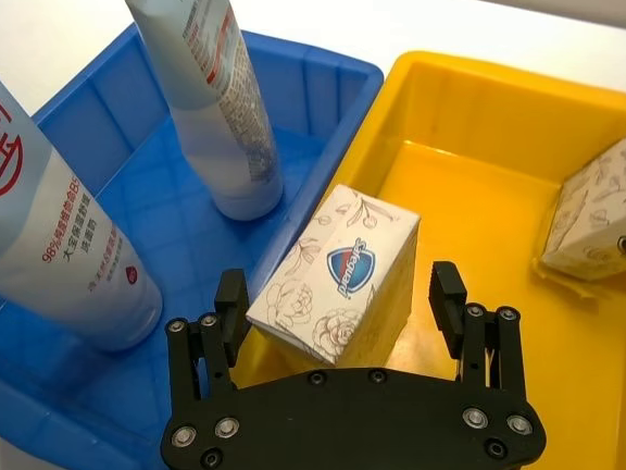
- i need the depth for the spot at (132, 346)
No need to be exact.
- Maybe 0.23m.
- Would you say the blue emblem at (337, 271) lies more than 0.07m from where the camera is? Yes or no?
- Yes.
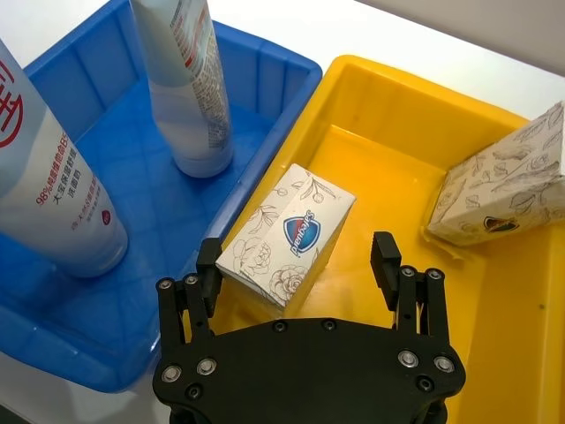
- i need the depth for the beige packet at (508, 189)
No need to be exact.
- Maybe 0.21m.
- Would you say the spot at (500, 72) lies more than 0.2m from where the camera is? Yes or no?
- Yes.
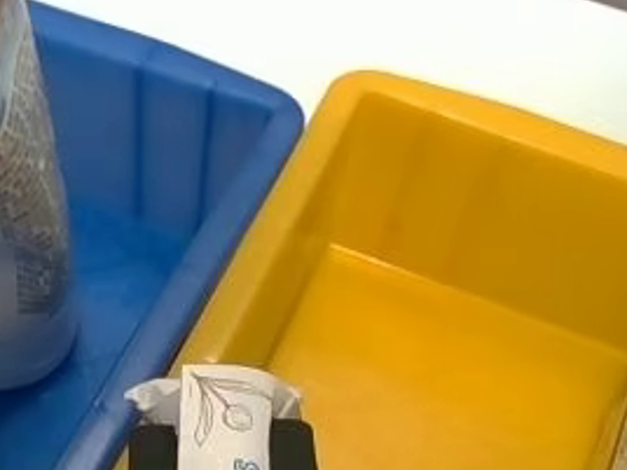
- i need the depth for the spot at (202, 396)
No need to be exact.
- Maybe 0.17m.
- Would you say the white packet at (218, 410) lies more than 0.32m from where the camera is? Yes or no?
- No.
